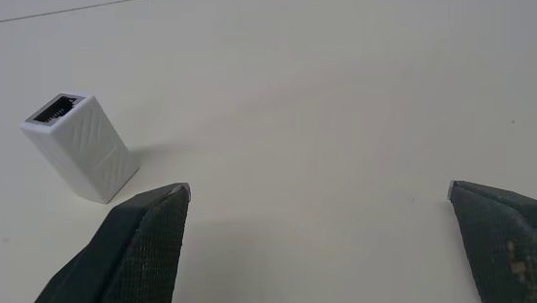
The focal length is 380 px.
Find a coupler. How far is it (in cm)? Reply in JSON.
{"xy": [79, 146], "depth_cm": 12.4}
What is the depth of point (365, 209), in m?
0.12
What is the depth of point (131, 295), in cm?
6.5
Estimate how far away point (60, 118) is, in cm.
11.8
